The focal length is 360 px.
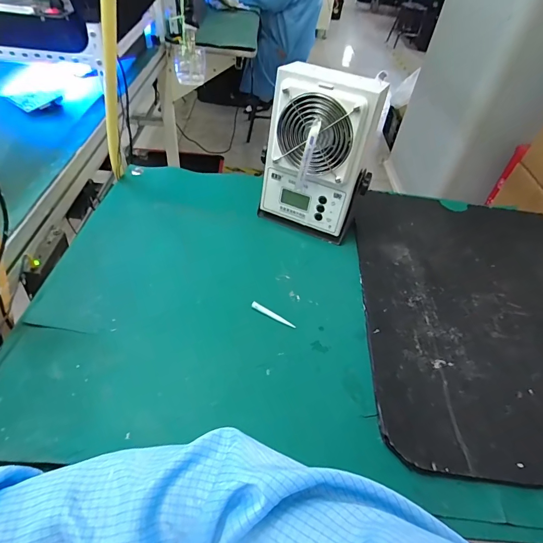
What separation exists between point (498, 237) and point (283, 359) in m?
0.473

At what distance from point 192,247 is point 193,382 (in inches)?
9.14

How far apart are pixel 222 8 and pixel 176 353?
5.486ft

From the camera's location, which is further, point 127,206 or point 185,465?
point 127,206

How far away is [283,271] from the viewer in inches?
22.60

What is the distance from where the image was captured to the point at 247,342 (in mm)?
477

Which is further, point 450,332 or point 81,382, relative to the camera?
point 450,332

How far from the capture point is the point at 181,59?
75.7cm

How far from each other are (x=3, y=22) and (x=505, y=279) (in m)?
1.062

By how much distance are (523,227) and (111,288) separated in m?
0.731

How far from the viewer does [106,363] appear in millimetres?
442

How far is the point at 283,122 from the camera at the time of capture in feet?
1.770

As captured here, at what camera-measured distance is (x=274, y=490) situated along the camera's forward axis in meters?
0.209

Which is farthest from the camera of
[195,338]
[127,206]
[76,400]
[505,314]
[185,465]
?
[127,206]

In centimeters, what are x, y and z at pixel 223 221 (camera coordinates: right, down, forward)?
(-8.4, -8.7, 63.5)

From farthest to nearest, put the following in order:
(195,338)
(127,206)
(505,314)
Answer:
(127,206) → (505,314) → (195,338)

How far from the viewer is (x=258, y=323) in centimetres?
50.0

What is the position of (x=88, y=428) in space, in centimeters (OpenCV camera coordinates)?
(-19.4, 16.6, 38.4)

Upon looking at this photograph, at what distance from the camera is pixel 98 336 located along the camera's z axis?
0.465 meters

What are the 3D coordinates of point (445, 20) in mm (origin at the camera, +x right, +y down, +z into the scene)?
(792, -1140, 1649)

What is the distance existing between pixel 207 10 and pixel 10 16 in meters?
1.008

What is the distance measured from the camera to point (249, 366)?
452mm

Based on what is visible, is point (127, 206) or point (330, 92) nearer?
point (330, 92)
